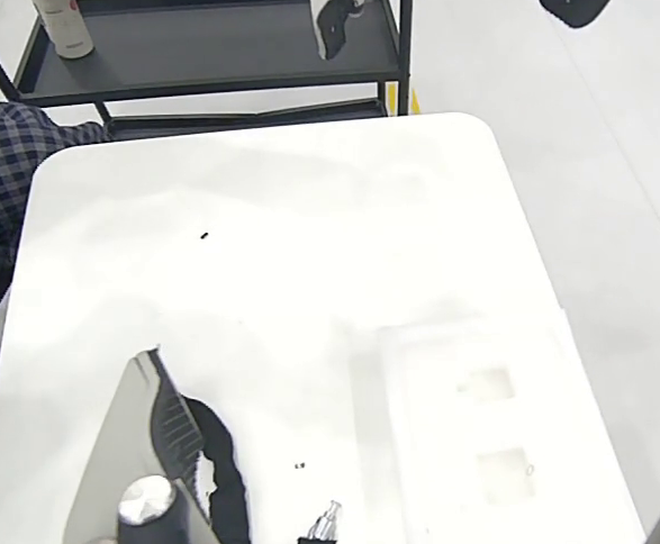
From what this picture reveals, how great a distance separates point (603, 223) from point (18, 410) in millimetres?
1367

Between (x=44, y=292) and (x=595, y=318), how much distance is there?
3.677 ft

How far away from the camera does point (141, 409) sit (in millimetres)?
107

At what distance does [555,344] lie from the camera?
521 mm

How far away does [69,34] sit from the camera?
4.008 feet

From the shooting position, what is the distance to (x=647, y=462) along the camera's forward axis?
1.015 meters

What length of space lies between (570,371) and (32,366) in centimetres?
54.5

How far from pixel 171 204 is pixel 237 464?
341 mm

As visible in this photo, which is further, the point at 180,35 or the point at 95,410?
the point at 180,35

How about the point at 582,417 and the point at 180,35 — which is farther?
the point at 180,35

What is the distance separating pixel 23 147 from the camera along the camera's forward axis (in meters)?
0.769

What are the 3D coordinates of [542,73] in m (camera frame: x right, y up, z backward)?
(0.713, 0.694, -1.780)

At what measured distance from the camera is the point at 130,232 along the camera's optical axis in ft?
2.280

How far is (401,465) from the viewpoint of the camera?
18.74 inches

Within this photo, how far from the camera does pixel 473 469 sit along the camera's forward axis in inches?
18.45

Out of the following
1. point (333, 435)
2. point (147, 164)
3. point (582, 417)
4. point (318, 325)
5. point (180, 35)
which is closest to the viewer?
point (582, 417)

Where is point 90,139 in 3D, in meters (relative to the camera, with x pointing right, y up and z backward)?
(-0.321, 0.178, -0.824)

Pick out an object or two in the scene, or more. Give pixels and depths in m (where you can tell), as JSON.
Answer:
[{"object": "black shelf cart", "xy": [205, 41], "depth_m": 1.255}, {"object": "cable", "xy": [237, 489]}]
